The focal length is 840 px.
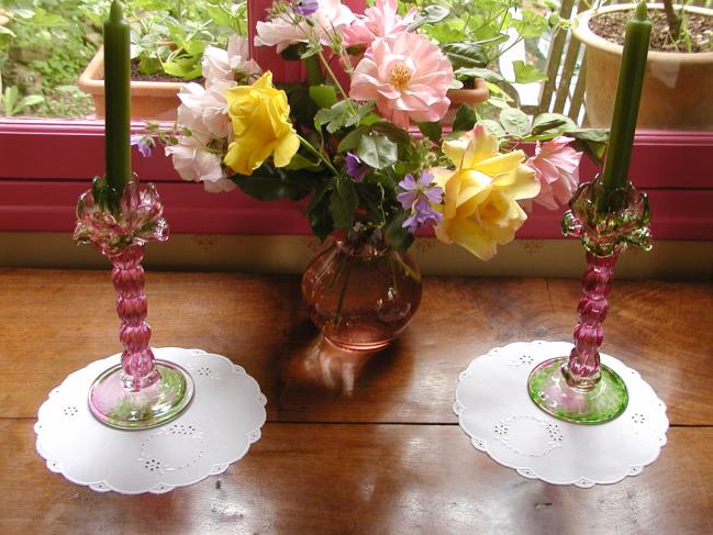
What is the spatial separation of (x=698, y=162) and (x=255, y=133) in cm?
65

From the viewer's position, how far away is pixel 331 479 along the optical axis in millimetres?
797

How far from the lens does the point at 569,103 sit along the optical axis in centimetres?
114

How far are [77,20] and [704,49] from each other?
2.70 ft

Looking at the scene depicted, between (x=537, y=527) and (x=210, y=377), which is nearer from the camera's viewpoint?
(x=537, y=527)

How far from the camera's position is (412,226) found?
73 centimetres

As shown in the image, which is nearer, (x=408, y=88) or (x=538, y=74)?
(x=408, y=88)

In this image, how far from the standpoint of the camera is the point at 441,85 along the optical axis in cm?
75

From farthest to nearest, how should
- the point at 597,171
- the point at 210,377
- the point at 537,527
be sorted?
the point at 597,171
the point at 210,377
the point at 537,527

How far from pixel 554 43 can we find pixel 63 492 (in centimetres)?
83

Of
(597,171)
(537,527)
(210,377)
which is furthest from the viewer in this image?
(597,171)

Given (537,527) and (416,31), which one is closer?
(537,527)

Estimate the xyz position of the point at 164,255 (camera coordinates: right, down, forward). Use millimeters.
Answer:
(-263, -17, 1147)

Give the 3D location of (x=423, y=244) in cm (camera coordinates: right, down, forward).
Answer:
(9, -3, 114)

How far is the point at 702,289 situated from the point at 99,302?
0.79m

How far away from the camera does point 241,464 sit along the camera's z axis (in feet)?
2.67

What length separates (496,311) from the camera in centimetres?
107

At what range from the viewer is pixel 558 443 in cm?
85

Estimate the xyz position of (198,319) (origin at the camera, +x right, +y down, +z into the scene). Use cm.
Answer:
(-19, 6, 103)

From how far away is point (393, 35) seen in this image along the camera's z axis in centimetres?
76

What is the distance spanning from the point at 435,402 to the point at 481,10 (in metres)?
0.48

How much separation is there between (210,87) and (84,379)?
0.36m

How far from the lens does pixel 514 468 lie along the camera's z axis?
82 cm
